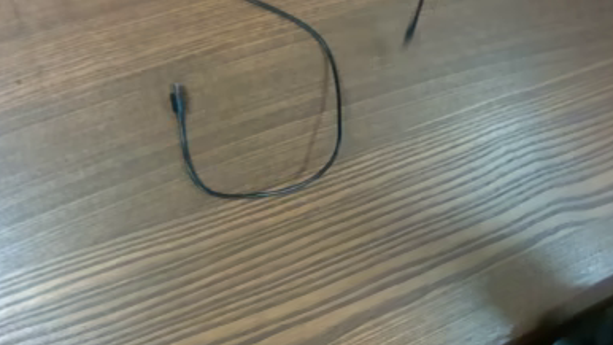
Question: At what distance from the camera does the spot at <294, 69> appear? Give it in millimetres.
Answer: 454

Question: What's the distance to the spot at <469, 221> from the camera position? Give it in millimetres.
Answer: 476

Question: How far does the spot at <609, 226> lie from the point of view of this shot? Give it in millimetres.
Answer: 509

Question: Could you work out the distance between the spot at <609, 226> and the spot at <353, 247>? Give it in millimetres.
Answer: 272

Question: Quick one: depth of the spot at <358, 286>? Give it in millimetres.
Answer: 447

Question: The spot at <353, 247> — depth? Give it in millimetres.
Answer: 449

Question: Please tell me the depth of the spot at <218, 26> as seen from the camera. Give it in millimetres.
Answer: 443

